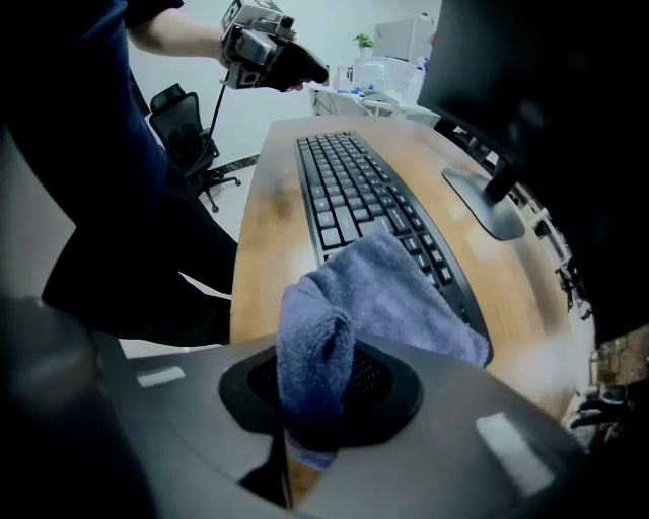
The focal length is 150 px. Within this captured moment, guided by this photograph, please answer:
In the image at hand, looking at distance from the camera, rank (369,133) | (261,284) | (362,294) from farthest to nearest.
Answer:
(369,133)
(261,284)
(362,294)

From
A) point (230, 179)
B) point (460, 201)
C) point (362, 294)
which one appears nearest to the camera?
point (362, 294)

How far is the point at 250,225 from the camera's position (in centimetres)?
17.8

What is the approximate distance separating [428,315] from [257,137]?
2.08m

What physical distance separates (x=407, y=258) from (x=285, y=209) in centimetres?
15.3

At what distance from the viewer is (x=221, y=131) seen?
1.22m

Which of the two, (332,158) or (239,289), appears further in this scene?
(332,158)

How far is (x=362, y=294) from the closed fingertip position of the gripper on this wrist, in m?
0.04

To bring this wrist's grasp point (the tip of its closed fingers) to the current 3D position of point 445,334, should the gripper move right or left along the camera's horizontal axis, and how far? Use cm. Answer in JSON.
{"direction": "right", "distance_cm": 10.9}

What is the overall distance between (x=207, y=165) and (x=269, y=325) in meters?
1.60

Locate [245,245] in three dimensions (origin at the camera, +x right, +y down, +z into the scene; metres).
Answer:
(-0.092, -0.009, 0.163)

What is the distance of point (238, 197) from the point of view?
1357mm

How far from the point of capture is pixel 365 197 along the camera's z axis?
0.581 feet

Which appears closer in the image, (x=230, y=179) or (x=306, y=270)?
(x=306, y=270)

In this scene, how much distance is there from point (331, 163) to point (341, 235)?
14.8 cm

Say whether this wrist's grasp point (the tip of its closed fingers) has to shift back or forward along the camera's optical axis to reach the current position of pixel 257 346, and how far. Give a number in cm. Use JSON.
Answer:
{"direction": "back", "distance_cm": 3.6}

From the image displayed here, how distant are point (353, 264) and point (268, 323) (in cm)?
9.0

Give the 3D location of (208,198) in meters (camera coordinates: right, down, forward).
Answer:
(-1.288, -0.609, 1.368)

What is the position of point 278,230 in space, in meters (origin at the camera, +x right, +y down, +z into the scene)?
(-0.056, -0.027, 0.172)

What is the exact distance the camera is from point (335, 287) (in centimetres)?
12.1

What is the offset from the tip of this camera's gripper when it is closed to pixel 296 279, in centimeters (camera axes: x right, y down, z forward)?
(-2.1, -2.9, 3.5)

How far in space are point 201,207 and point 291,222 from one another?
11.15 inches

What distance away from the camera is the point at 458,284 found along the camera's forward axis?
0.390 feet

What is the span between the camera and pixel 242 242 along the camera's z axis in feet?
0.54

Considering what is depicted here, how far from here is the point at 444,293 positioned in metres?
0.11

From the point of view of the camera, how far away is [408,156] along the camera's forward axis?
27.5 cm
